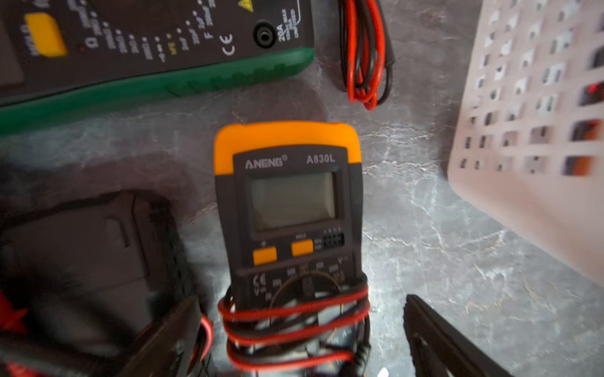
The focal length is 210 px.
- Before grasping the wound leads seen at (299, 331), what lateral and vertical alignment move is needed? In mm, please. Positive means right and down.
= [0, 4]
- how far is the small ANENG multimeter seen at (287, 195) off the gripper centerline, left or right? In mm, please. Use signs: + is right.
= -6
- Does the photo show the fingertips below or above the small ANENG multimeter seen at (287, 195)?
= below
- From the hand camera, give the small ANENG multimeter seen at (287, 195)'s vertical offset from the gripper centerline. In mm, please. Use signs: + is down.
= -42
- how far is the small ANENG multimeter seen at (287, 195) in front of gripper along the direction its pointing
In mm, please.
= 21
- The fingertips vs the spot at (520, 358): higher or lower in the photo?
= higher
